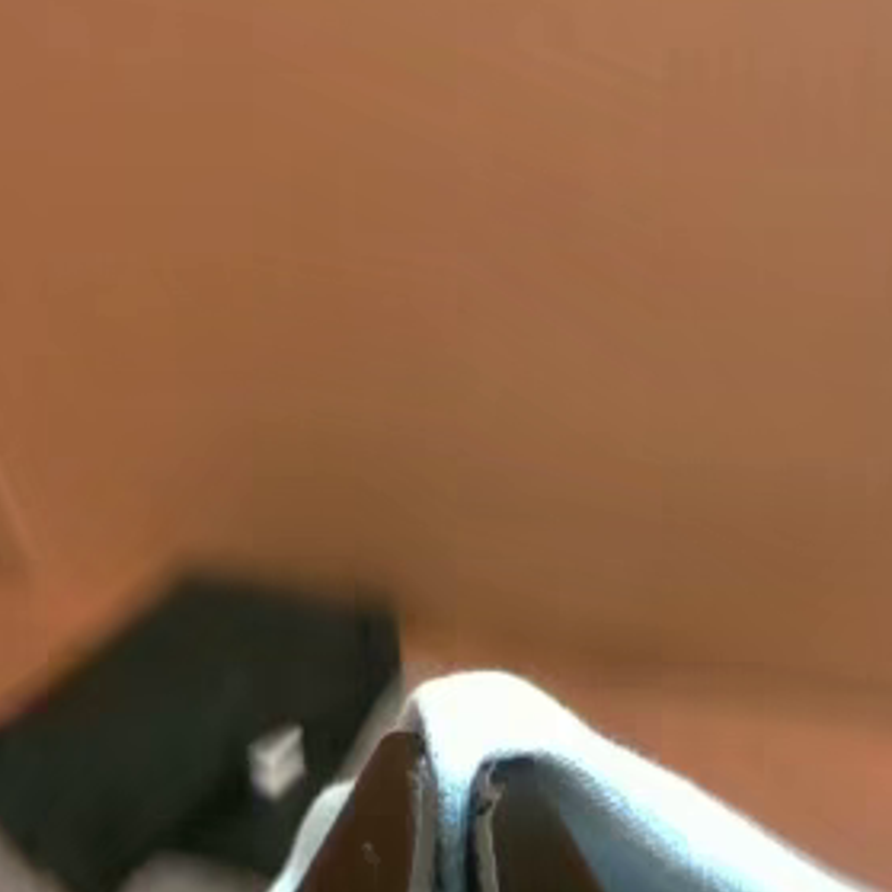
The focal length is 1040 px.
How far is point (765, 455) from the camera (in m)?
0.640
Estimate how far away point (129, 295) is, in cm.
64.7
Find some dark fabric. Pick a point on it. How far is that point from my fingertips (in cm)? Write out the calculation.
Where the fingertips would meet: pixel (451, 788), depth ~ 9.5 cm
Dark fabric: pixel (113, 768), depth ~ 55.9 cm
Ahead = object depth - fingertip depth = 55.9 - 9.5 = 46.4 cm
Right of the fingertips ~ -18.7 cm
Down from the fingertips ~ 15.4 cm
Distance = sqrt(ahead**2 + right**2 + down**2) = sqrt(46.4**2 + (-18.7)**2 + 15.4**2) = 52.3 cm
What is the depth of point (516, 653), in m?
0.809
